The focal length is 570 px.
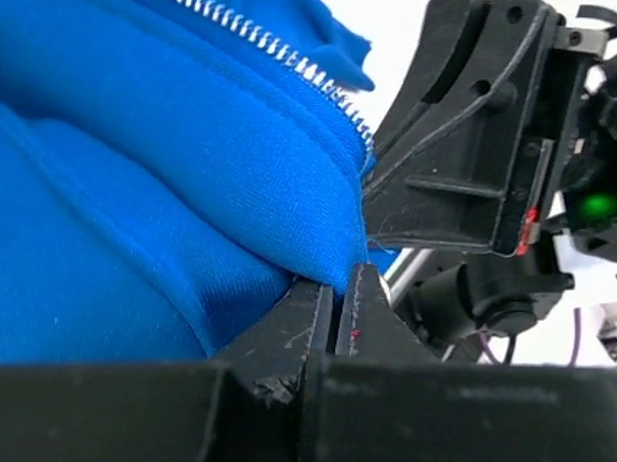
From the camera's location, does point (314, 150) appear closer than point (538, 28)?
Yes

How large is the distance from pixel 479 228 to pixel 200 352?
14.5 centimetres

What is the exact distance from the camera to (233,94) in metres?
0.118

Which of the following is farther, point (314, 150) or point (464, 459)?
point (314, 150)

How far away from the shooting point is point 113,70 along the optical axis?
12.5cm

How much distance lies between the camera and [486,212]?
0.739ft

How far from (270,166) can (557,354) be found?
640 millimetres

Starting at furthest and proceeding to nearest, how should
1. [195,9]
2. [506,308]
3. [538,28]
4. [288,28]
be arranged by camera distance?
[288,28] > [506,308] > [538,28] > [195,9]

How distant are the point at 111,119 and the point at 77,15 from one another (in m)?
0.026

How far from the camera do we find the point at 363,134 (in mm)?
129

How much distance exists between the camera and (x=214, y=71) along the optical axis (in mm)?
119

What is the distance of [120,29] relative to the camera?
0.126 m

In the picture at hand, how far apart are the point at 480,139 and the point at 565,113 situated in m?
0.037

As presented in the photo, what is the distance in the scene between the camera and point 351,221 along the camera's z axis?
128 mm

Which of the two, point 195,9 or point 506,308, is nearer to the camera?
point 195,9

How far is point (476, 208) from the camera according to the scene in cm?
22.7

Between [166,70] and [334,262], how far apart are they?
2.11 inches

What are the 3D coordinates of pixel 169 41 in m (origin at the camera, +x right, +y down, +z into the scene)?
(-0.029, -0.040, 0.122)

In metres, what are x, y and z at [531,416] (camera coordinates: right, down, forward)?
(0.013, 0.011, 0.032)

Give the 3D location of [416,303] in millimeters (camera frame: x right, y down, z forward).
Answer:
(101, 68, 523)

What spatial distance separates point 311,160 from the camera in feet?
0.393

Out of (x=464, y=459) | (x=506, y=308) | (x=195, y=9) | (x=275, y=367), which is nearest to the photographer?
(x=464, y=459)

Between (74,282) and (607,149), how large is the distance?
0.271m
